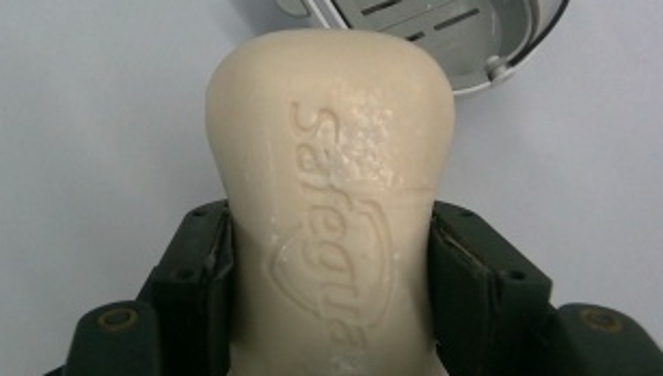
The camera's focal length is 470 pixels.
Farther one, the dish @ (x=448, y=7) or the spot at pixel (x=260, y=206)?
the dish @ (x=448, y=7)
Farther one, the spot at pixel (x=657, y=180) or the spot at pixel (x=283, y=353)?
the spot at pixel (x=657, y=180)
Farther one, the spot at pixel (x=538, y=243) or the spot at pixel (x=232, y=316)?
the spot at pixel (x=538, y=243)
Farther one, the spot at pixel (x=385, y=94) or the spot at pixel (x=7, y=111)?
the spot at pixel (x=7, y=111)
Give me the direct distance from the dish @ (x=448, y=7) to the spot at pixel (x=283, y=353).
approximately 18.2 cm
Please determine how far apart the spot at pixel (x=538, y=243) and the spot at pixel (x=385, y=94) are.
approximately 16.3 cm
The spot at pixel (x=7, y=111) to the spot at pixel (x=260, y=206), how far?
approximately 17.7 cm
